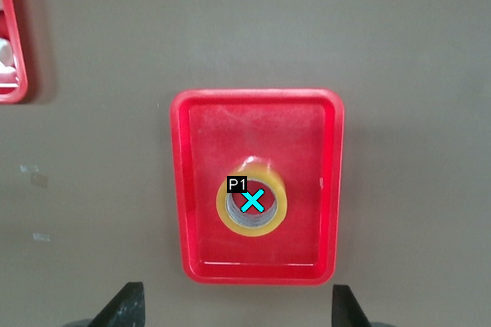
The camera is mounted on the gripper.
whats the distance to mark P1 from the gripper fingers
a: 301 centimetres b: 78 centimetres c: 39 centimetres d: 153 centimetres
c

